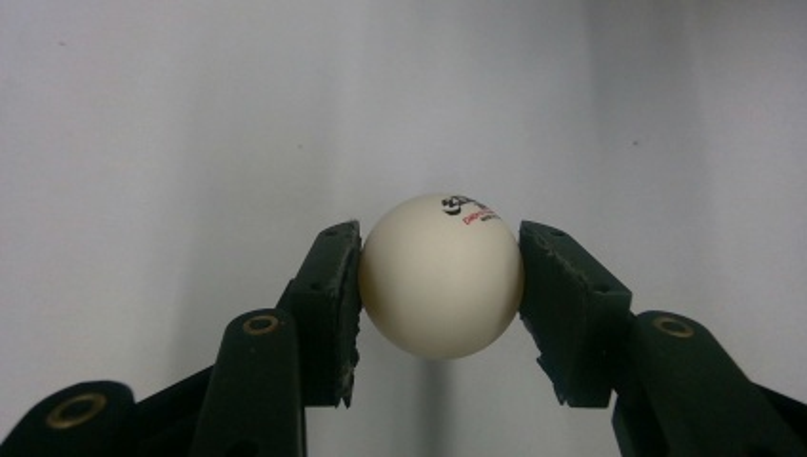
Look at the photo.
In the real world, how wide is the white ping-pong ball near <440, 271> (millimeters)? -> Approximately 32 millimeters
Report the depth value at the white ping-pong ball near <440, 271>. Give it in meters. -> Approximately 0.073 meters
